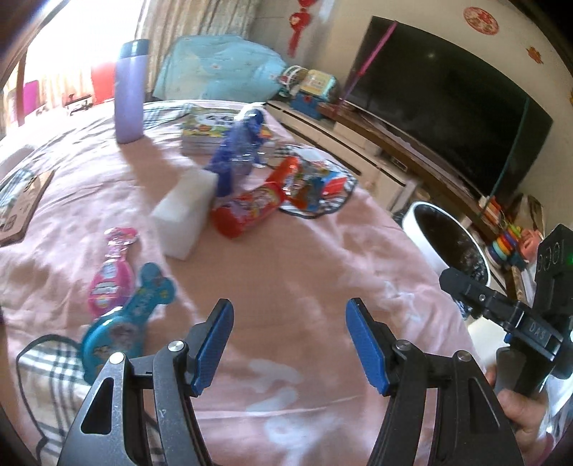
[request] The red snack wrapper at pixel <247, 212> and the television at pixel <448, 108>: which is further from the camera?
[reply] television
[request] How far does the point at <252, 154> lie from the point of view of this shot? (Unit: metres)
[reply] 0.236
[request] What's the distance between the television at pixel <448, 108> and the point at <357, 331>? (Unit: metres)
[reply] 1.299
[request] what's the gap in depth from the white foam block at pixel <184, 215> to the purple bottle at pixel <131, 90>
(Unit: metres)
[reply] 0.059
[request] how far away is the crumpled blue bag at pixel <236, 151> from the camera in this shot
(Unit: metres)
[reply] 0.220
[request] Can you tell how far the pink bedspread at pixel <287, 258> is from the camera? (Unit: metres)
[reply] 0.229
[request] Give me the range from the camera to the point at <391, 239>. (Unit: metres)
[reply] 0.287
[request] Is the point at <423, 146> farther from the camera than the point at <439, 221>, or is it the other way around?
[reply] point at <423, 146>
